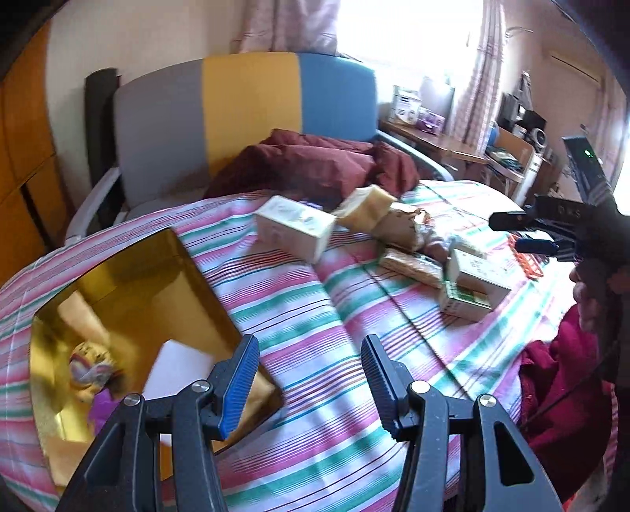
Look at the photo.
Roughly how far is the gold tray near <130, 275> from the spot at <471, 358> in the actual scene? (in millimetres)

It comes to 466mm.

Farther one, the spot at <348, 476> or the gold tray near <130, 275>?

The gold tray near <130, 275> is deeper.

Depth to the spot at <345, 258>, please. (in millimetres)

Maybe 337mm.

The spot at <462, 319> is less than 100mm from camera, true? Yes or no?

No

